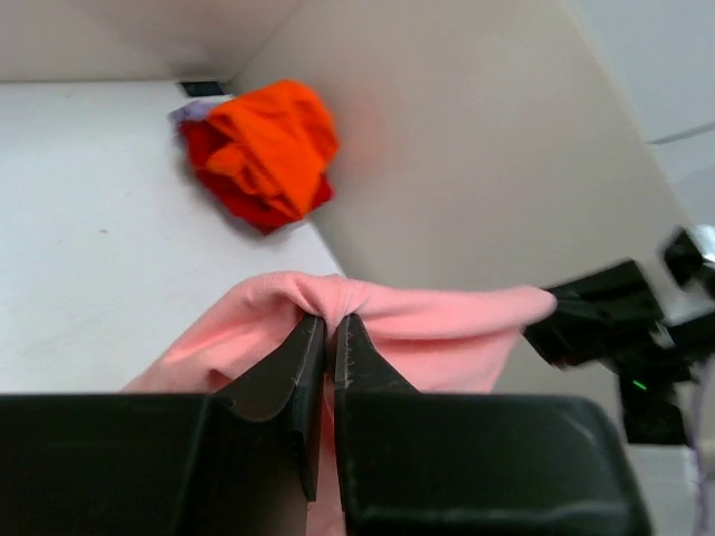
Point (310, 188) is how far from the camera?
743 millimeters.

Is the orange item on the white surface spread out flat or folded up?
Folded up

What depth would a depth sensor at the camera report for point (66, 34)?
540 millimeters.

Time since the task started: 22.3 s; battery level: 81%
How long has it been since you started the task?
22.3 s

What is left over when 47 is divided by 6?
5

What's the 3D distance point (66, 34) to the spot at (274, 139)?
294 millimeters.

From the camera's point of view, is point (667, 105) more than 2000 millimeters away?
No.

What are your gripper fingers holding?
A piece of pink fabric

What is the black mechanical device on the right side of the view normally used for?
It is normally used for gripping and moving objects.

